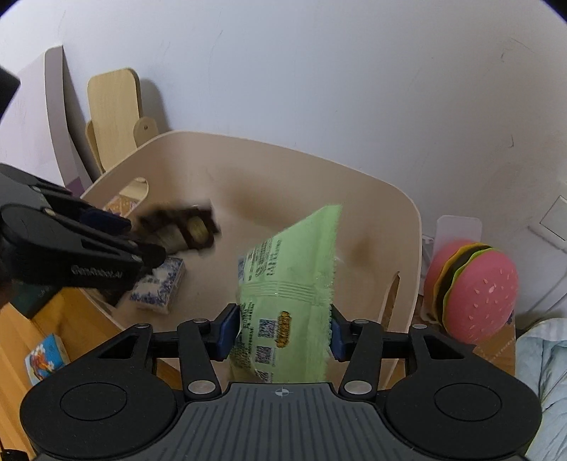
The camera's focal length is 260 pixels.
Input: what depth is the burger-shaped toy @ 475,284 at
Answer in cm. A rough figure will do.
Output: Its depth is about 16 centimeters.
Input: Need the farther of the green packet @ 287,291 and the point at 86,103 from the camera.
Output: It's the point at 86,103.
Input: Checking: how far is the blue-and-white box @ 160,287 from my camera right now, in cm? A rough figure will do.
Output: 23 centimeters, roughly.
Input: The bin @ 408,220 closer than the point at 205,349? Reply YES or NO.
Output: NO
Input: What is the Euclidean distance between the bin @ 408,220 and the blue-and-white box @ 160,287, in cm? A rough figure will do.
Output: approx 23 centimeters
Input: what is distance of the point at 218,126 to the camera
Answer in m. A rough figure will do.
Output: Roughly 0.31 meters from the viewpoint.
